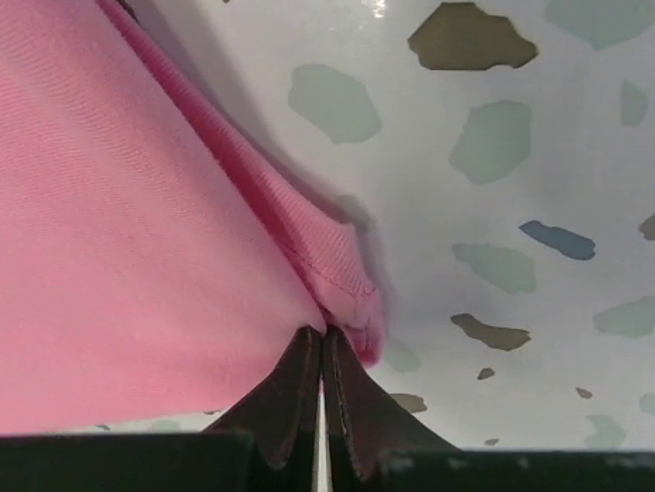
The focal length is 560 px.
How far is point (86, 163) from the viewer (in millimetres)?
123

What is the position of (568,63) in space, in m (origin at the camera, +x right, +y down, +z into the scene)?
(0.040, -0.030, 0.092)

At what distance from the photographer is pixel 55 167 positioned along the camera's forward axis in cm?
12.6

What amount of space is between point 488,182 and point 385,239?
0.090 feet

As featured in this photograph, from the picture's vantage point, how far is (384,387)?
16.6 centimetres

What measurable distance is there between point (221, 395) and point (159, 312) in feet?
0.120

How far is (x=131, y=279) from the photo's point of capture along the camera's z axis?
0.471 ft

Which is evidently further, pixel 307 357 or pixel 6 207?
pixel 6 207

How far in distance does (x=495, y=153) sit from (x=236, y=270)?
64 millimetres

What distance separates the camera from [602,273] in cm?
11.7

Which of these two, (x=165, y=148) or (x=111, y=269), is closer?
(x=165, y=148)

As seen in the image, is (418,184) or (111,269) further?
(111,269)

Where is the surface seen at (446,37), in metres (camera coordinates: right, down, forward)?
(0.020, -0.035, 0.094)

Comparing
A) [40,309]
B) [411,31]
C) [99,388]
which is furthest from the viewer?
[99,388]

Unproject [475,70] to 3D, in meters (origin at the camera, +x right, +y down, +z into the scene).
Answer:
(0.026, -0.030, 0.097)

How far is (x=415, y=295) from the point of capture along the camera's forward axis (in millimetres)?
137

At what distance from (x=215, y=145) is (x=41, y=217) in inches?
2.11

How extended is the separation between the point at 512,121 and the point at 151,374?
130 millimetres

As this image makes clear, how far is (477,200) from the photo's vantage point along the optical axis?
114 millimetres

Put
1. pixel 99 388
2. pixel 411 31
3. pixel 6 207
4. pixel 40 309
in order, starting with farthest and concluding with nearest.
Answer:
pixel 99 388 → pixel 40 309 → pixel 6 207 → pixel 411 31

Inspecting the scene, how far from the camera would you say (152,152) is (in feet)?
0.380

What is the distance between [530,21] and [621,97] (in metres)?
0.020

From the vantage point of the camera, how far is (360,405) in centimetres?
8.9
